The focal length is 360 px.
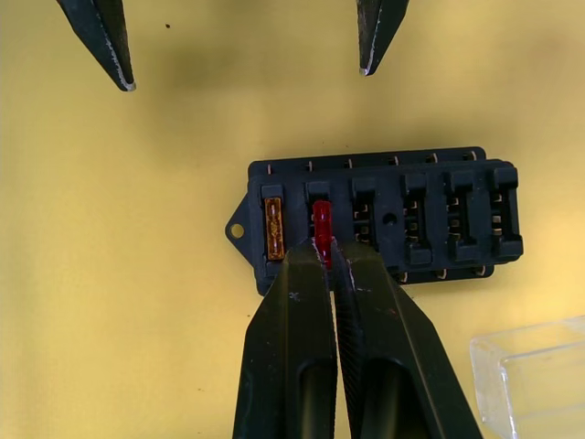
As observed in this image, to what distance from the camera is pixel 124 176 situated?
139mm

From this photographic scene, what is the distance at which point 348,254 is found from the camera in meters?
0.080

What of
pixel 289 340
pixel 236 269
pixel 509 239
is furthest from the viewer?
pixel 236 269

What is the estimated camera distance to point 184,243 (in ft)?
0.462

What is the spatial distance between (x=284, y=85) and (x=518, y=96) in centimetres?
10.1

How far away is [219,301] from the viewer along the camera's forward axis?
141 mm

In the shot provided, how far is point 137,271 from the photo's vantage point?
5.49 inches

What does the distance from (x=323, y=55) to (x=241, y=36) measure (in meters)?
0.033

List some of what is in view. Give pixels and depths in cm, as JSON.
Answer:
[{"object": "orange fuse", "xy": [273, 227], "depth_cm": 11.5}]

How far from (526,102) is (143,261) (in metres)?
0.173

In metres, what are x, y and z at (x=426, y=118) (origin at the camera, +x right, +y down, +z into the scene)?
(0.055, -0.041, 0.149)

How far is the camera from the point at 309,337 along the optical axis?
60 millimetres

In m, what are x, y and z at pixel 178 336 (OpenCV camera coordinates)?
(-0.044, 0.046, 0.140)

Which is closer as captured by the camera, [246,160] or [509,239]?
[509,239]

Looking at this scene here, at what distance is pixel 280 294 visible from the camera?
7.1cm

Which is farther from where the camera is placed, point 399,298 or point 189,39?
point 189,39

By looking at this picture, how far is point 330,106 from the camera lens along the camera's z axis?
0.146 m

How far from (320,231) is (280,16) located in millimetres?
92
